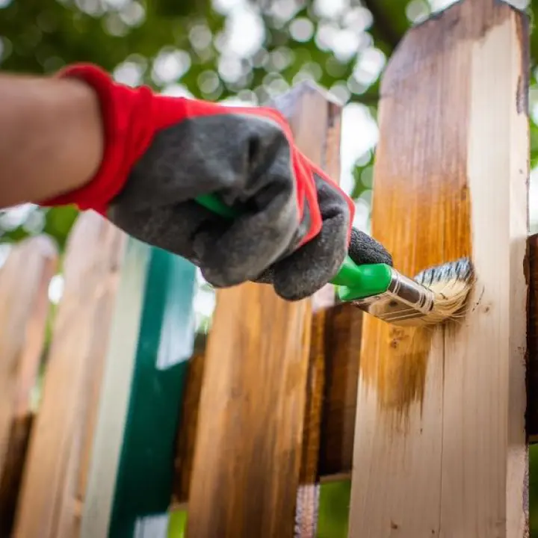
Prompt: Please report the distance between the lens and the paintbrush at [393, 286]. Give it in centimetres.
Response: 61.5

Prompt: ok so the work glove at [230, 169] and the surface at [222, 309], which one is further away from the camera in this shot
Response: surface at [222, 309]

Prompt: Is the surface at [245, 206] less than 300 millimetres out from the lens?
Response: Nope

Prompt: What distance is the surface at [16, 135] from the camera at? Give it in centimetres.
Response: 46.8

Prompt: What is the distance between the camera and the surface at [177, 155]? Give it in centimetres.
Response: 50.3

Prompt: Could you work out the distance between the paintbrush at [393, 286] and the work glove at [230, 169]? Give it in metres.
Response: 0.147

